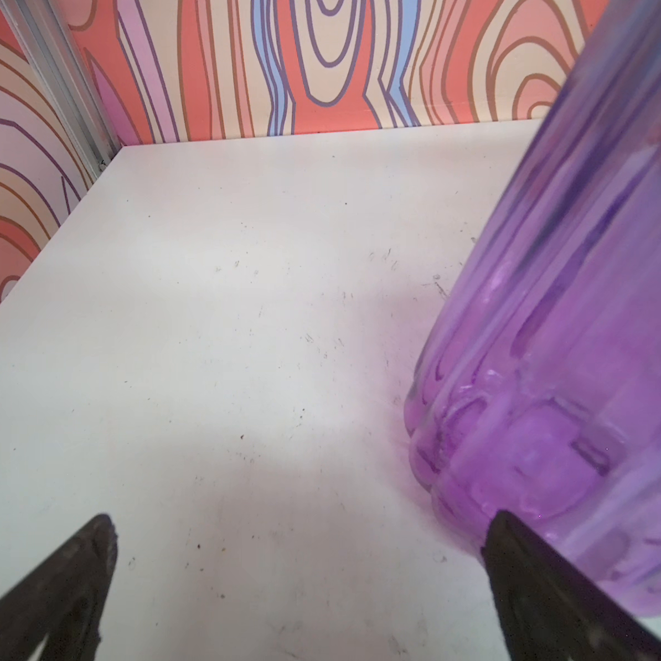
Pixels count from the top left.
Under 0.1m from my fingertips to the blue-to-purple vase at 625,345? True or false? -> True
